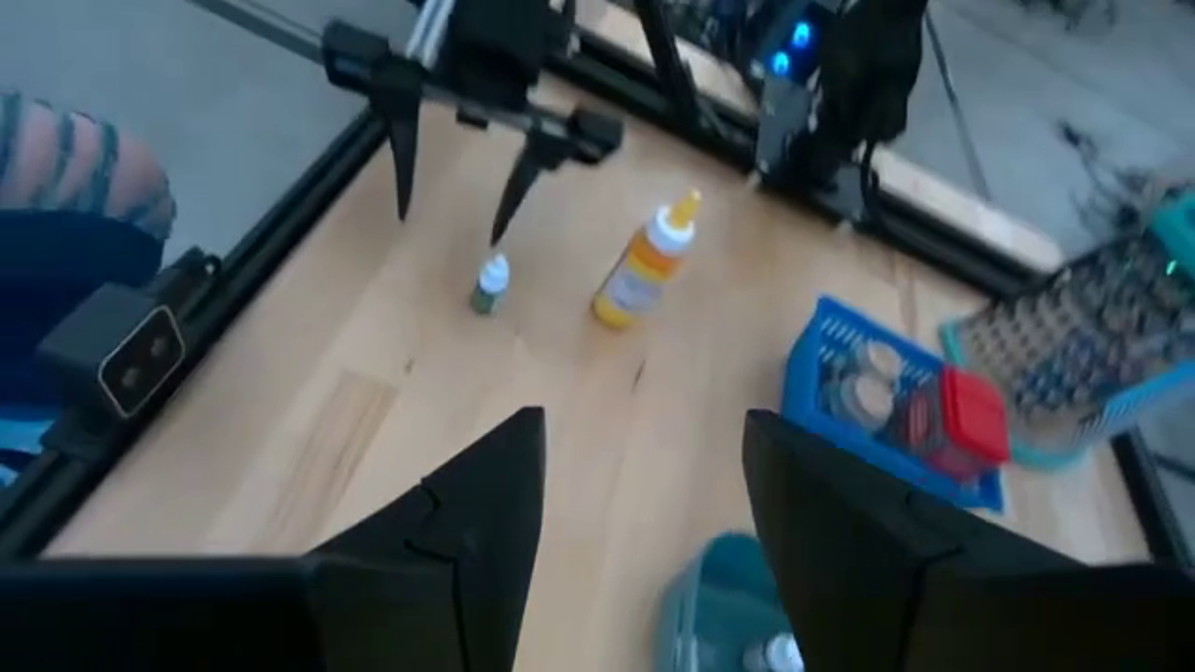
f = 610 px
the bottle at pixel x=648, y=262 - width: 32 mm.
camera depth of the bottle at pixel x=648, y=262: 380 mm.
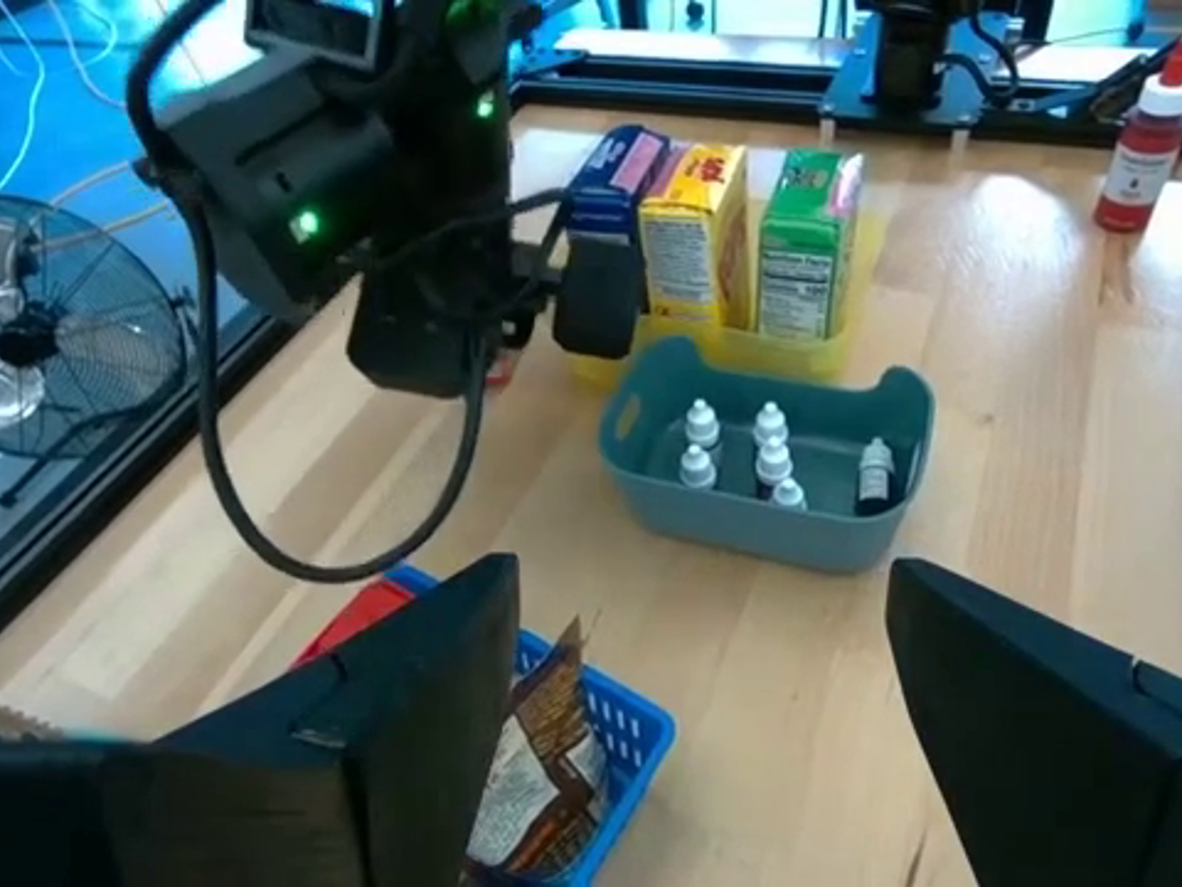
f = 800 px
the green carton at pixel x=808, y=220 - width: 43 mm.
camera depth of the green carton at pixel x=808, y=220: 385 mm.
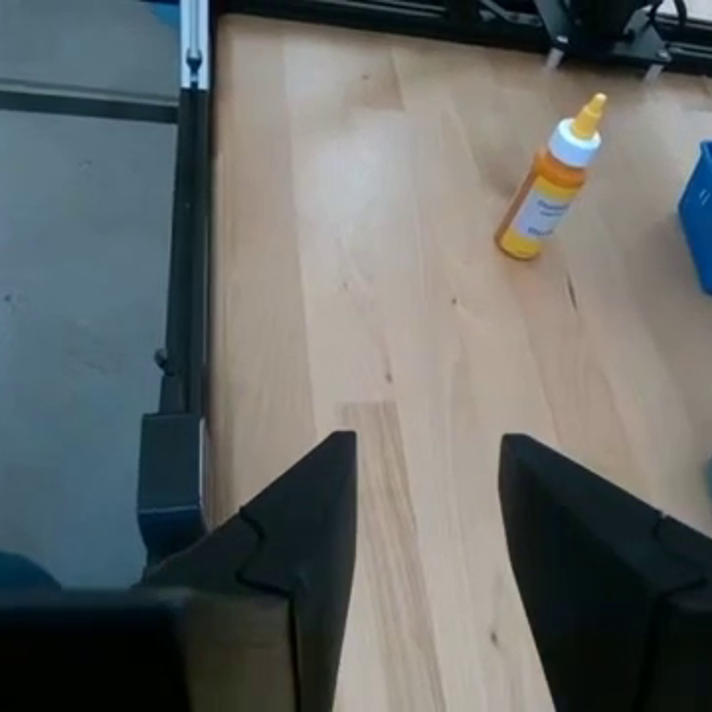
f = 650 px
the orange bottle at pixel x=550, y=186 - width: 31 mm.
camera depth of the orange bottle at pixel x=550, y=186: 392 mm.
